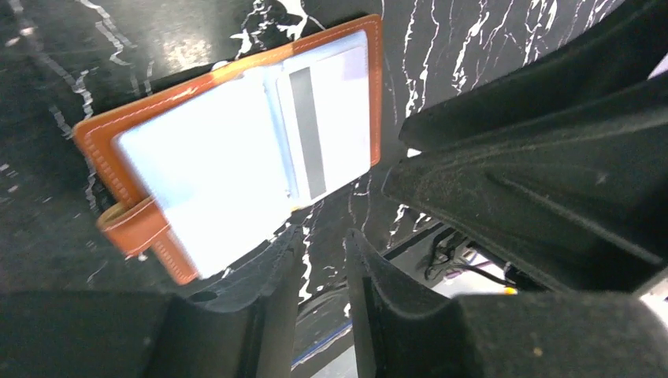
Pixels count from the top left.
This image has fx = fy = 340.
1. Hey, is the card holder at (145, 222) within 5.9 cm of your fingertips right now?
No
